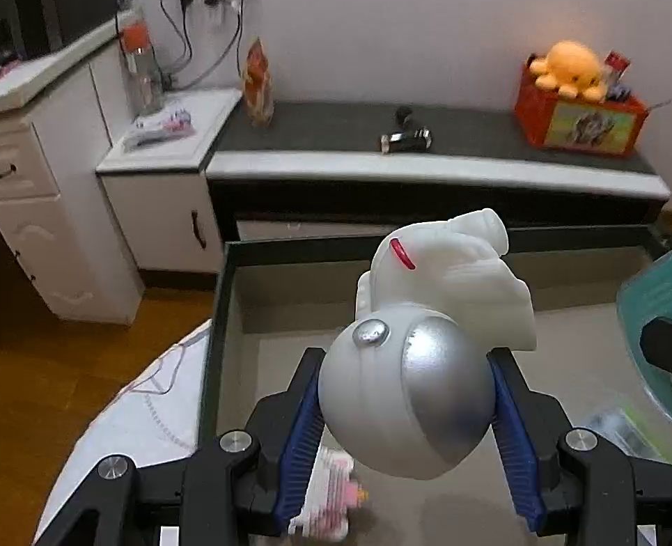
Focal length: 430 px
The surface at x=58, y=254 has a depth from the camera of 0.95 m.
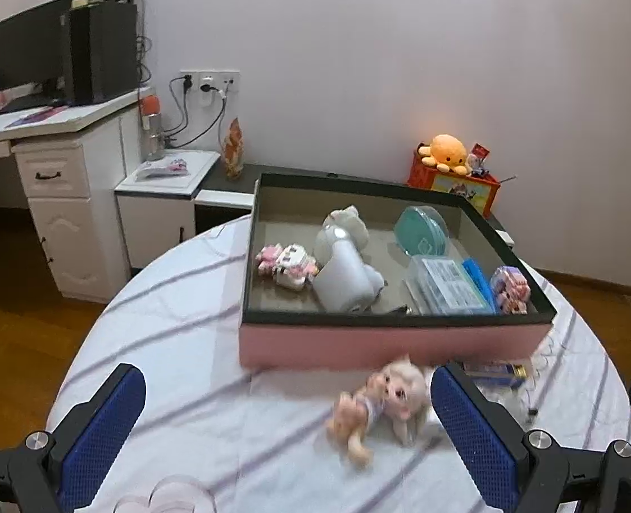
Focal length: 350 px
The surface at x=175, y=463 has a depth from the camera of 0.18 m.
